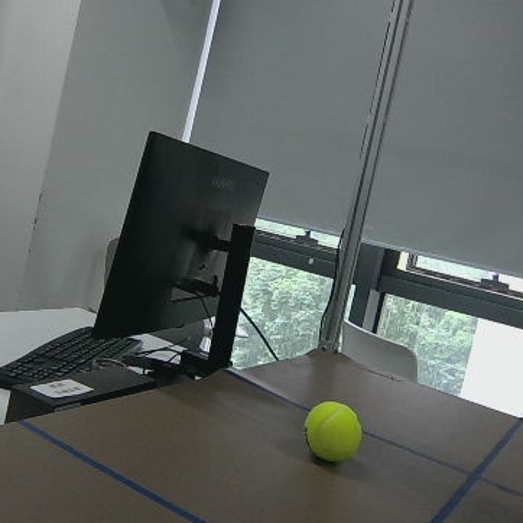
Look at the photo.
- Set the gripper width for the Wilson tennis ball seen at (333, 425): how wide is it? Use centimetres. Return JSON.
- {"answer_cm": 6.6}
